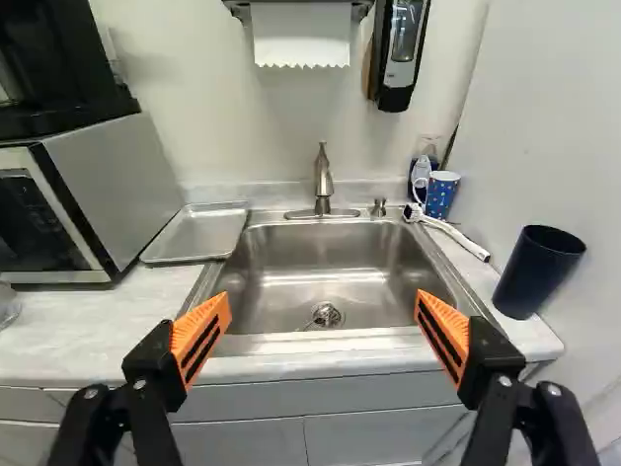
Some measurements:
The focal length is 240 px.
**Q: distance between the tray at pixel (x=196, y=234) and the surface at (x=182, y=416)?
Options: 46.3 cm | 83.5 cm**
46.3 cm

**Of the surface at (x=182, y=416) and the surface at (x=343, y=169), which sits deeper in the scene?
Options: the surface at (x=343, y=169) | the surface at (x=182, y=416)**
the surface at (x=343, y=169)

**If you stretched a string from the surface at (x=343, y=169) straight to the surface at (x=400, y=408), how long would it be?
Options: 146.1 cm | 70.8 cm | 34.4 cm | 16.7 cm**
70.8 cm

